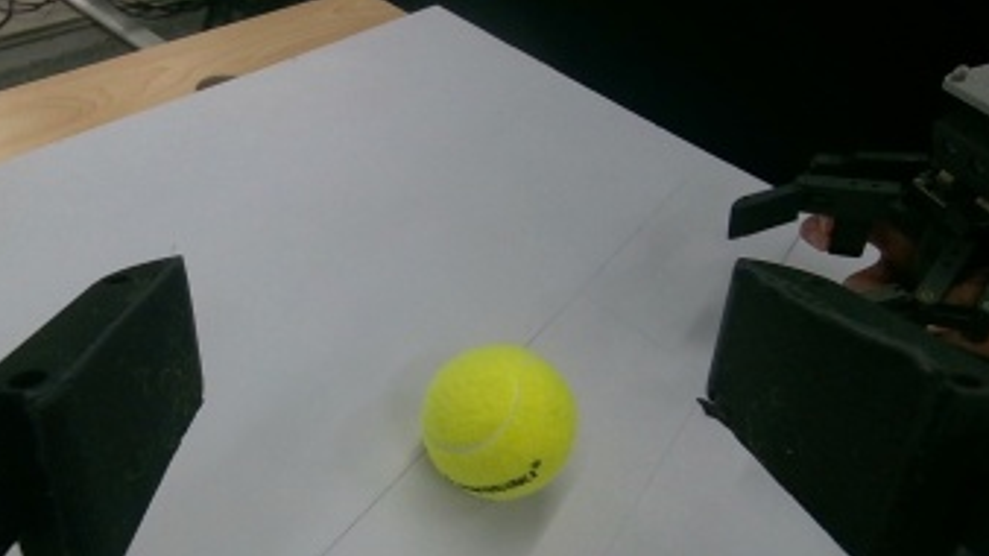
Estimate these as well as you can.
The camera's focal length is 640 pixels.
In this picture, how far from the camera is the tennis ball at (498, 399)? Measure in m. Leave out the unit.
0.250

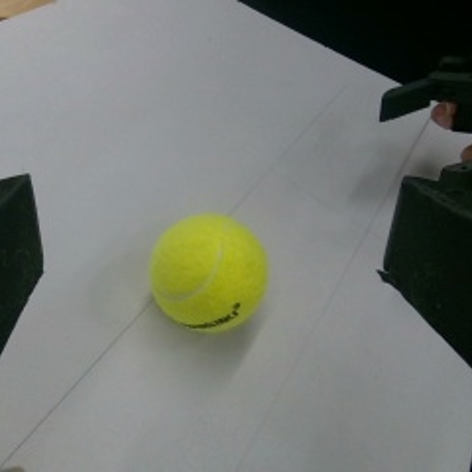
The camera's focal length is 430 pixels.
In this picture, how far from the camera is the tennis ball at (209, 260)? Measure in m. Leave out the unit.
0.215

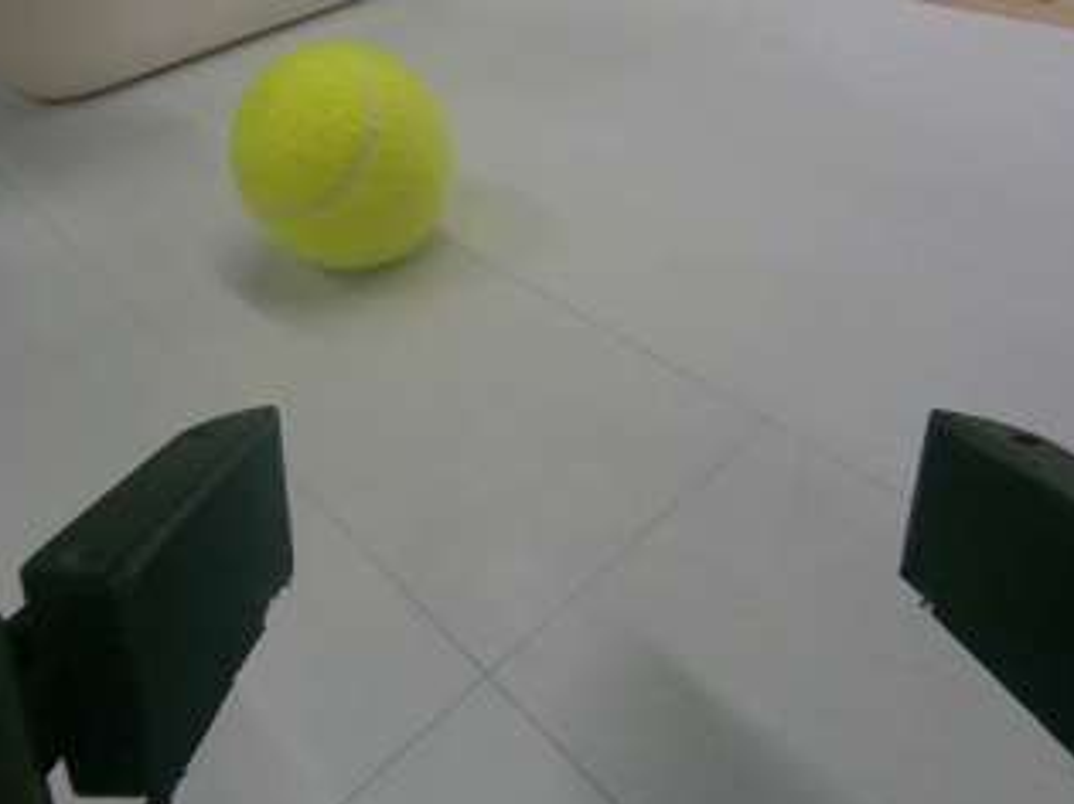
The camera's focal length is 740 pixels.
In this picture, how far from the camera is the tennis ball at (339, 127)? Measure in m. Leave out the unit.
0.201

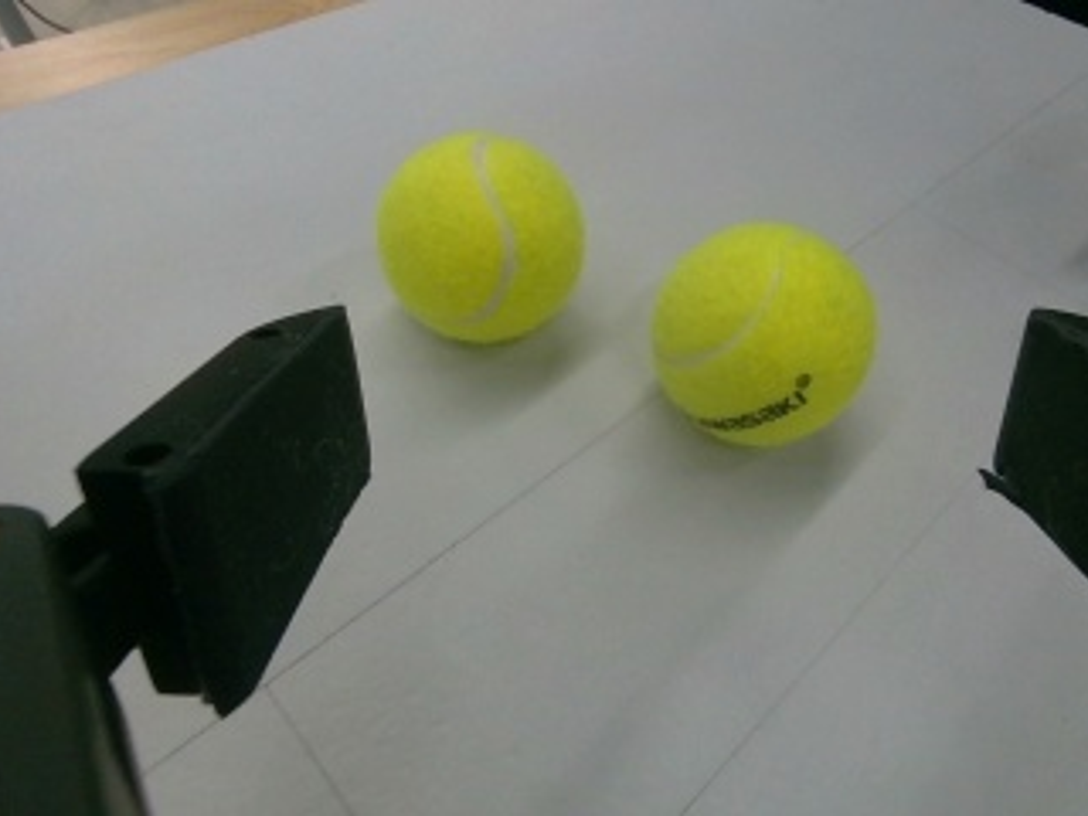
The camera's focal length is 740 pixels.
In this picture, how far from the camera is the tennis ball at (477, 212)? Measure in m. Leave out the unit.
0.211

